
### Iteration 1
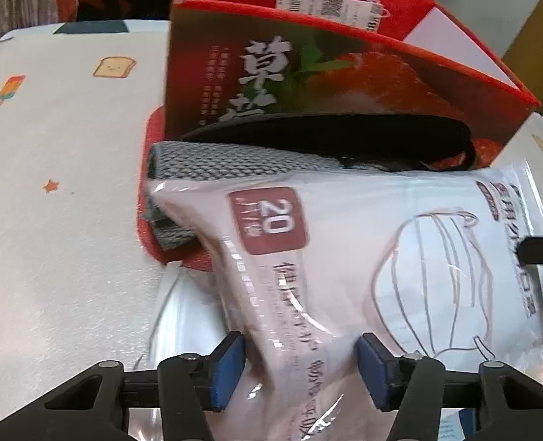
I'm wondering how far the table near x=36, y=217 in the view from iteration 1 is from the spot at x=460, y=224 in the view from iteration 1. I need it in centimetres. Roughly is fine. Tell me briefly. Approximately 27cm.

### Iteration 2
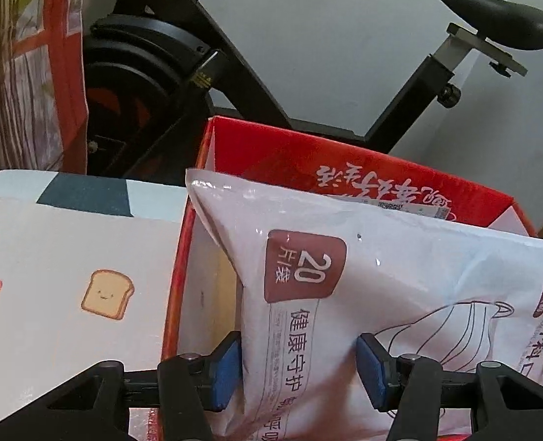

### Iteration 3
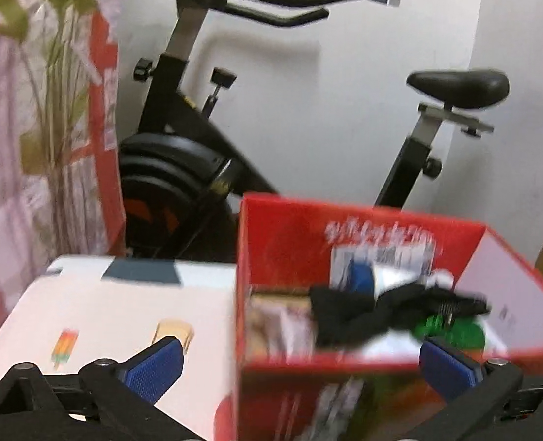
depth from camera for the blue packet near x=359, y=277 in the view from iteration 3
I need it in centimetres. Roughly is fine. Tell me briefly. 37cm, roughly.
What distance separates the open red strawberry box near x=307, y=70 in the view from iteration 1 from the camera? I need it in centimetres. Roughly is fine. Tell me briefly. 22cm.

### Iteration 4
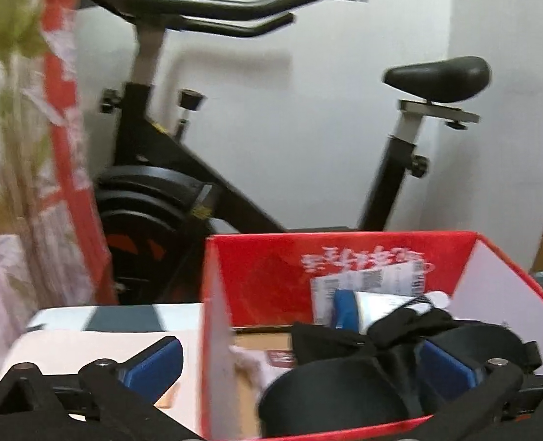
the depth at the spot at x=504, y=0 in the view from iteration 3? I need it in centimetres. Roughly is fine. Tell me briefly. 75cm or so.
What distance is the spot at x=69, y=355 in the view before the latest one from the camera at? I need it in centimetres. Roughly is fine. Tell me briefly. Its depth is about 30cm.

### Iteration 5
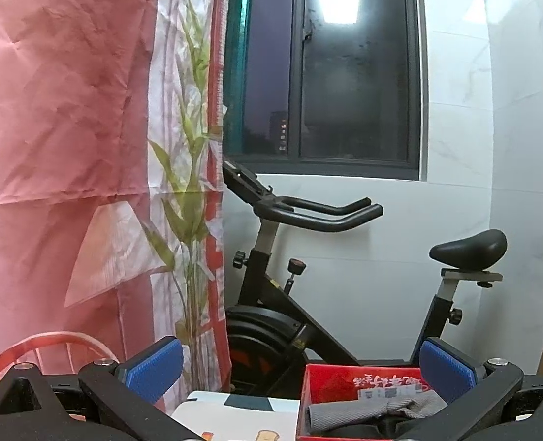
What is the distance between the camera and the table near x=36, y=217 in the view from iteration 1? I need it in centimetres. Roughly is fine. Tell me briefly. Depth: 21cm.
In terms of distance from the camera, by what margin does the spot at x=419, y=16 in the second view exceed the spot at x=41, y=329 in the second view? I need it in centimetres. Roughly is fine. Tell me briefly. 56cm behind.
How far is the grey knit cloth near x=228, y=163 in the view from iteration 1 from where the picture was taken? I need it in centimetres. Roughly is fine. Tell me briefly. 20cm from the camera.
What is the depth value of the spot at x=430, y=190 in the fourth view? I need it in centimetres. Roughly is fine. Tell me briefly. Roughly 111cm from the viewpoint.
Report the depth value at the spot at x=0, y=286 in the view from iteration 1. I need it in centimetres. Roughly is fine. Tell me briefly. Maybe 18cm.
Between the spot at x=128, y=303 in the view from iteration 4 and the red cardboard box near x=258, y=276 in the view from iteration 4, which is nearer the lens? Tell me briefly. The red cardboard box near x=258, y=276 in the view from iteration 4 is closer.
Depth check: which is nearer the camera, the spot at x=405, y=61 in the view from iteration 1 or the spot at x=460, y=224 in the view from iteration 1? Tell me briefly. Closer: the spot at x=460, y=224 in the view from iteration 1
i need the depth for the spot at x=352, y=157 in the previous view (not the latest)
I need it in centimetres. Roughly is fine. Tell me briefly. The depth is 106cm.
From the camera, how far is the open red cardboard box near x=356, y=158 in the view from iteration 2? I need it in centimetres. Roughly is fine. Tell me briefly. Roughly 28cm from the viewpoint.
